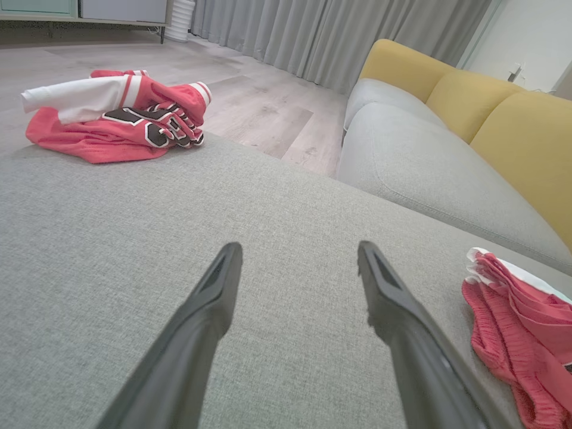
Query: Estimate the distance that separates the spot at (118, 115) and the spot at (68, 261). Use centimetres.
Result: Roughly 19.5 centimetres in a straight line.
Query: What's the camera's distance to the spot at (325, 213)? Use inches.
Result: The camera is 13.8 inches from the spot at (325, 213).
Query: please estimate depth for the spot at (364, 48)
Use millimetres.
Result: Depth: 3327 millimetres.
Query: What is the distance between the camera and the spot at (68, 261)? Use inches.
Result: It's about 8.2 inches away.
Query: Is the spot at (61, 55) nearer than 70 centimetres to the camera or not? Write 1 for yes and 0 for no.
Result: 0
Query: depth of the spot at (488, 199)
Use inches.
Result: The camera is 26.8 inches from the spot at (488, 199).
